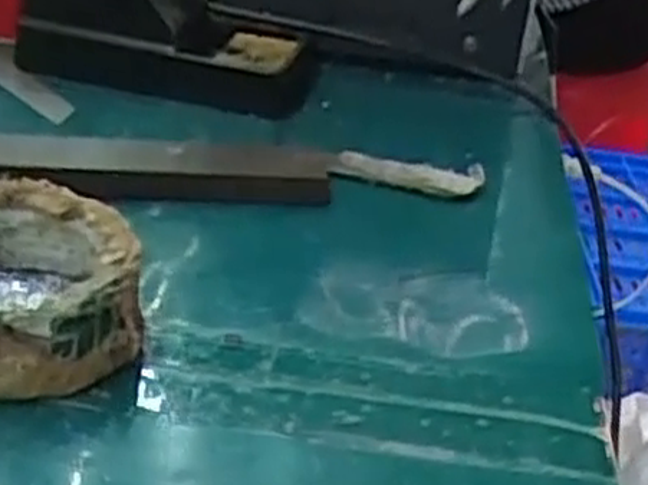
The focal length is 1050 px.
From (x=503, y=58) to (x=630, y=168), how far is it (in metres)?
0.649

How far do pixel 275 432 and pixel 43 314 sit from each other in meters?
0.084

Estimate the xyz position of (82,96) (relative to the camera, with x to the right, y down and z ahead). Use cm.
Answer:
(-12.4, -7.5, 54.1)

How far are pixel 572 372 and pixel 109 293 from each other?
7.00 inches

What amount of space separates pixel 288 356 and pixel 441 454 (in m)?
0.070

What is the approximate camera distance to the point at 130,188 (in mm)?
463

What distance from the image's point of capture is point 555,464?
348mm

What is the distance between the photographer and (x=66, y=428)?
340 mm

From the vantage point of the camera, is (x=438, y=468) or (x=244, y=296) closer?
(x=438, y=468)

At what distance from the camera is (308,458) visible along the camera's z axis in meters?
0.338

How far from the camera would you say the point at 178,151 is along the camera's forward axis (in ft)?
1.541

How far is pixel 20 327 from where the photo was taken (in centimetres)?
33.0

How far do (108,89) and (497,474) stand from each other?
31.3cm

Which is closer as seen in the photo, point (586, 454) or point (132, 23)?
point (586, 454)

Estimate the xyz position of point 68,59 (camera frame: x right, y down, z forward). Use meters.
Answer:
(-0.135, -0.097, 0.556)

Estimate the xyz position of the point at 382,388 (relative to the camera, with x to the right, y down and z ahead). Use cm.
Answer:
(2.1, 5.2, 37.3)

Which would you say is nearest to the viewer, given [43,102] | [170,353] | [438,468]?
[438,468]

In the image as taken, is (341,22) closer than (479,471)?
No

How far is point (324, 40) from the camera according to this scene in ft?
1.942

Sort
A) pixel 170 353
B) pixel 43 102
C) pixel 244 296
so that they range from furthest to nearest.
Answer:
pixel 43 102, pixel 244 296, pixel 170 353

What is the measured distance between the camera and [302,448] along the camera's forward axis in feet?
1.120

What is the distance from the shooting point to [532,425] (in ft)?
1.191

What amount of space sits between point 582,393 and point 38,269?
0.210 meters
